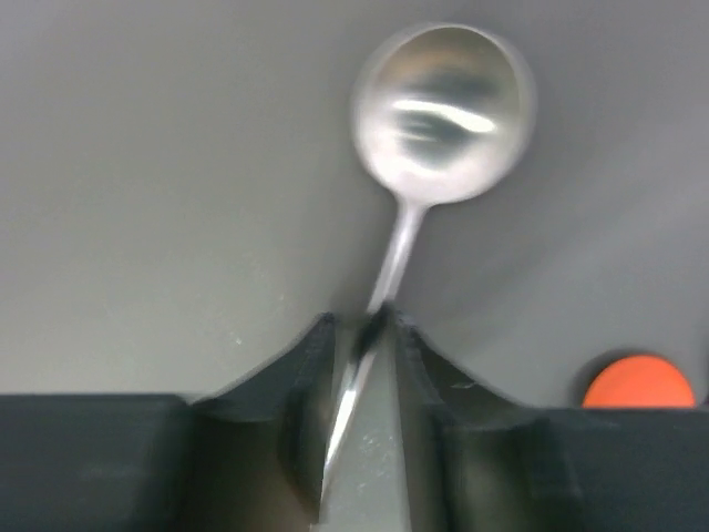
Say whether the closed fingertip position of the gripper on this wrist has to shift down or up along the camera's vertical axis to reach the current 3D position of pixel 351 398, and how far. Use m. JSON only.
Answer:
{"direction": "down", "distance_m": 0.029}

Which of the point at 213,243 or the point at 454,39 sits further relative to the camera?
the point at 213,243

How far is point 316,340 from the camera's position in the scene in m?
0.11

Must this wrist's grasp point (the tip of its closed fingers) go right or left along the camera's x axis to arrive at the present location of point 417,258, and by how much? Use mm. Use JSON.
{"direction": "right", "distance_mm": 19}

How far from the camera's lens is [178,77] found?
0.458ft

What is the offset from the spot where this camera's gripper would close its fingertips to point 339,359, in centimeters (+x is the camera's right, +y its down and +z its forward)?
(-0.8, 1.4, 0.7)

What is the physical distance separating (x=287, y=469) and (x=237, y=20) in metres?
0.13

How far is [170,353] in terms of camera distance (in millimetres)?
158

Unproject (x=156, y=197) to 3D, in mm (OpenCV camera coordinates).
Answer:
(-70, -24, 147)

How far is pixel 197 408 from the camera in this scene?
0.131 ft

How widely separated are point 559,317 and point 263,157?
0.380ft

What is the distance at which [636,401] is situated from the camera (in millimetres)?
150

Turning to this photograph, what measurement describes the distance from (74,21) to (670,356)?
0.757 ft

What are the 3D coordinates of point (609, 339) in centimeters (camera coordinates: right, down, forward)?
(8.8, 2.6, 15.1)

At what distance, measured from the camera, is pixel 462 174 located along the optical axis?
0.447 ft

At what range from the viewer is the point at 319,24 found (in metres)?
0.14

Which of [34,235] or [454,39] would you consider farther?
[34,235]

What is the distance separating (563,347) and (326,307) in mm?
85

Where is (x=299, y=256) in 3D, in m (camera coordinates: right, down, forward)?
(-0.021, -0.004, 0.150)

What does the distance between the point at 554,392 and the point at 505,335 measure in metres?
0.03

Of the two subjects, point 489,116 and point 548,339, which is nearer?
point 489,116

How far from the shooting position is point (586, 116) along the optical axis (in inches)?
5.43

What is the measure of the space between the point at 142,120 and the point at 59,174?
3.5 centimetres

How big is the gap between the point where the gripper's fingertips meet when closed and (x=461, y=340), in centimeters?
3.6

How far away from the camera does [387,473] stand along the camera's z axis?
165 millimetres
